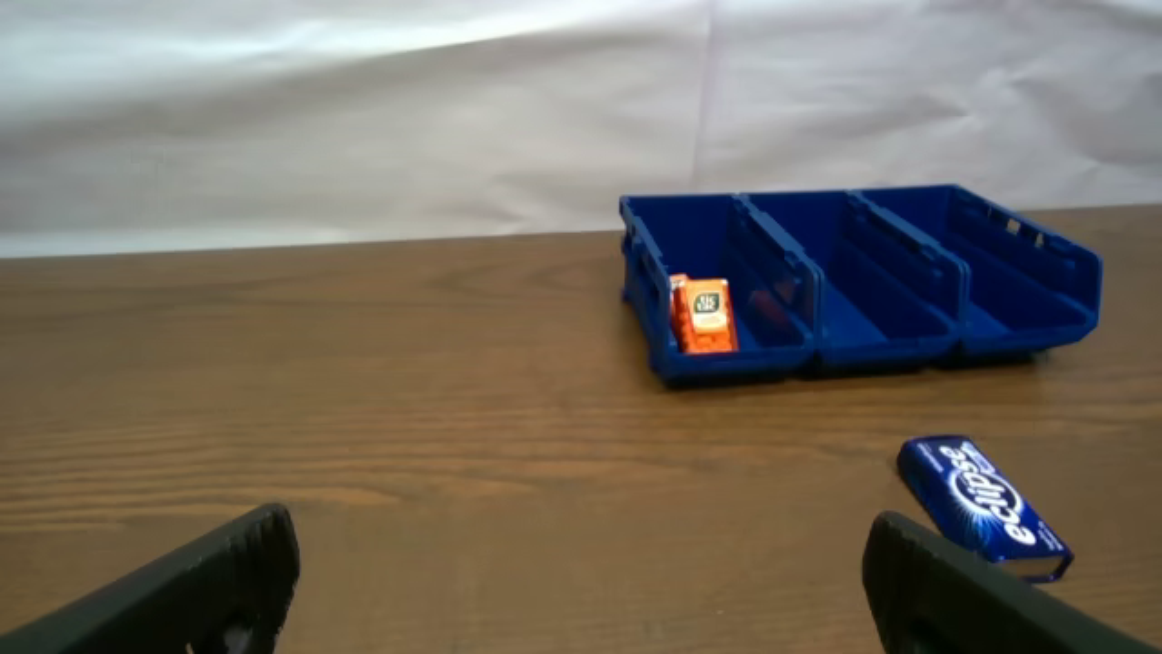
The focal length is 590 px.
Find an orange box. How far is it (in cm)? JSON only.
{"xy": [699, 309], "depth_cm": 40.0}
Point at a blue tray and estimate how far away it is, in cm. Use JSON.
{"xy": [890, 278], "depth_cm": 43.8}
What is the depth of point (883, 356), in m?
0.388
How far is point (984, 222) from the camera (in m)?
0.464
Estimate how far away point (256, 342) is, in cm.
44.5
